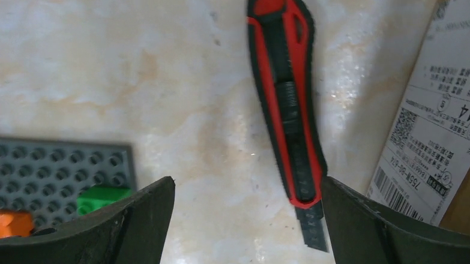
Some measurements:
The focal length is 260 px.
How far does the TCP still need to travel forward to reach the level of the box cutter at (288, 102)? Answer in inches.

1.7 inches.

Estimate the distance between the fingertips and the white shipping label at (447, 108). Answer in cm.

10.4 centimetres.

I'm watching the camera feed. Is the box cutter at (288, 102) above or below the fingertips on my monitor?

Above.

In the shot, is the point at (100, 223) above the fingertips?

No.

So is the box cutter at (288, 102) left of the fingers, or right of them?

Right.

